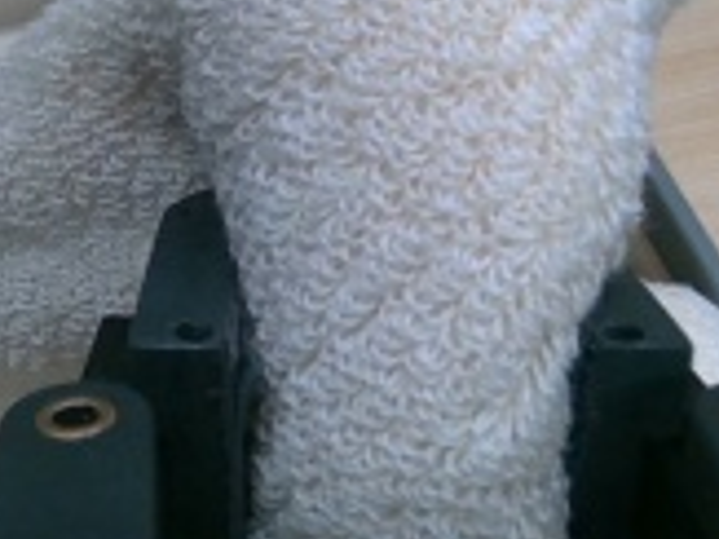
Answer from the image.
[request] From where this photo was taken, how far away is point (x=59, y=501)? Round it.
[reply] About 6 cm.
[request] I want to know how far the white towel @ (x=434, y=125) is from point (x=59, y=501). Round it.
[reply] About 4 cm.
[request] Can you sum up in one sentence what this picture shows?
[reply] A close-up from a gripper's camera shows pale, looped terry fabric between two dark jaws, with a bit of light wood-coloured surface at the upper right.
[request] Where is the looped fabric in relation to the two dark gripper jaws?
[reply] The fabric is between the two jaws.
[request] Tell me the distance from the viewpoint to the white towel @ (x=434, y=125). Round it.
[reply] About 8 cm.
[request] Compute the norm of the vector from point (x=302, y=262) to point (x=505, y=368). Round it.
[reply] About 2 cm.
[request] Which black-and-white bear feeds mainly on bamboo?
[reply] The giant panda
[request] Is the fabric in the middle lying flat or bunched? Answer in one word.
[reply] Bunched
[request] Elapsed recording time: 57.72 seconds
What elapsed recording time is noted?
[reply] The elapsed recording time is 57.72 seconds.
